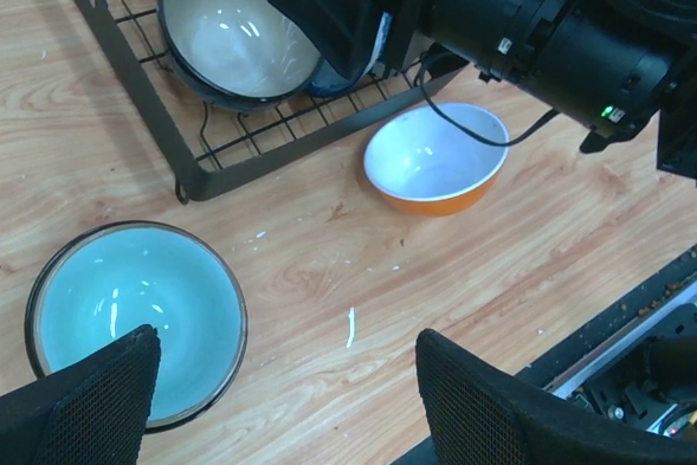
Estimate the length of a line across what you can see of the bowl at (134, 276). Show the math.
Real size ≈ 12.7 cm
Edges: (43, 269), (238, 367)
Size in pixels = sqrt((238 - 43)^2 + (367 - 269)^2) = 218 px
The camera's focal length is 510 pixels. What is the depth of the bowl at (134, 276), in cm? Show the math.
Distance from the camera = focal length * real size / size in pixels = 510 * 12.7 / 218 = 29.7 cm
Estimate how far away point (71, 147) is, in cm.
38.4
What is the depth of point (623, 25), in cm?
20.4
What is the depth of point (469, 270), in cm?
48.0
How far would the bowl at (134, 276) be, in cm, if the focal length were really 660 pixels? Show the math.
Distance from the camera = focal length * real size / size in pixels = 660 * 12.7 / 218 = 38.4 cm
